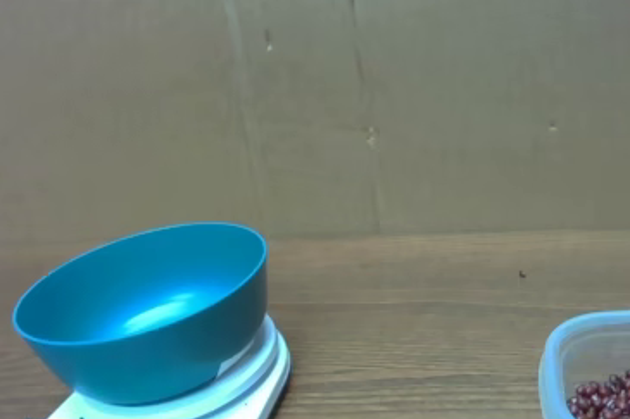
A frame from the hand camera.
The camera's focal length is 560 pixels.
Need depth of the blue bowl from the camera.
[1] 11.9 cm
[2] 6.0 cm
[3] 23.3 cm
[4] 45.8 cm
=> [4]
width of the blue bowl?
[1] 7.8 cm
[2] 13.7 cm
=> [2]
